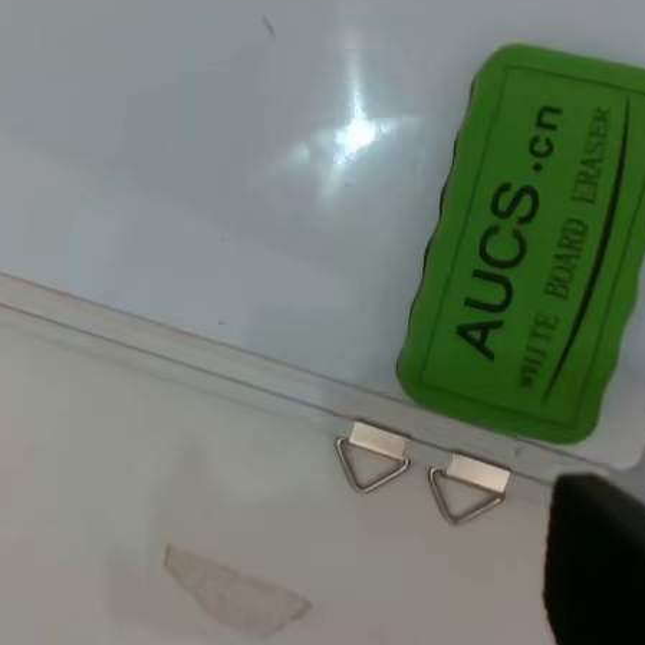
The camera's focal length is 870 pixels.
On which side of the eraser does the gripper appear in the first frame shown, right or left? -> left
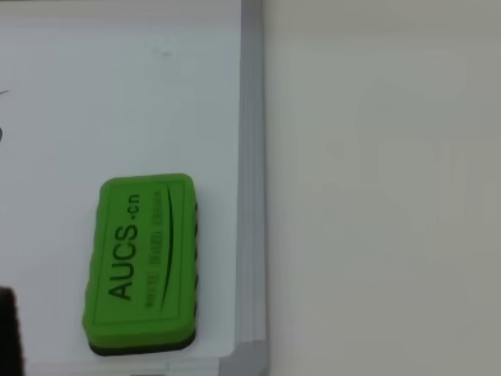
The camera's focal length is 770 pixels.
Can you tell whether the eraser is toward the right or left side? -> left
